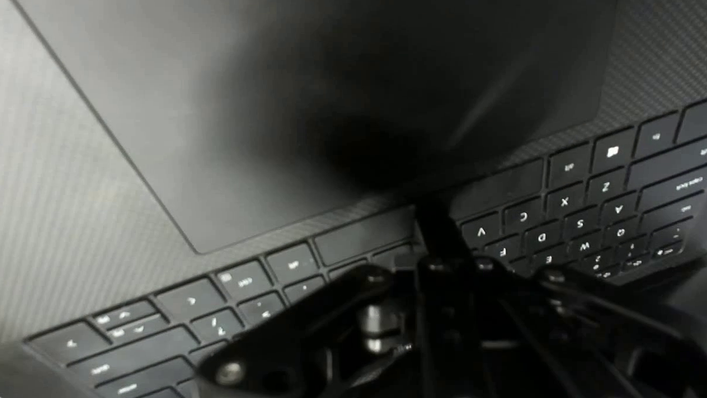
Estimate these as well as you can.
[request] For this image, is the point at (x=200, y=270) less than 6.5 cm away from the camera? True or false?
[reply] false
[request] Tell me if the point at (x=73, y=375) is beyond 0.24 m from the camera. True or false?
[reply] false
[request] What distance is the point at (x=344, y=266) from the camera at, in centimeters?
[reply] Estimated at 17.1 cm.
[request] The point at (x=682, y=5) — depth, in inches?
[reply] Approximately 5.3 in.
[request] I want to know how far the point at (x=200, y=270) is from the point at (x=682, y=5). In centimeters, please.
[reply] Roughly 18.0 cm.
